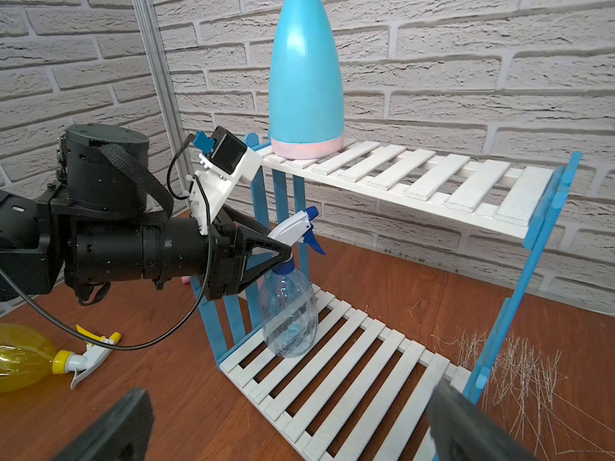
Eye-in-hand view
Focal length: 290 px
If the squat black cylindrical motor at column 106, row 162 and the white printed bracket at column 221, row 180 swapped places, which way would the squat black cylindrical motor at column 106, row 162 have to move across the image, right or left?
=> right
Would shifting the squat black cylindrical motor at column 106, row 162 a little to the left in the picture bring it closer to the white printed bracket at column 221, row 180 there?
=> no
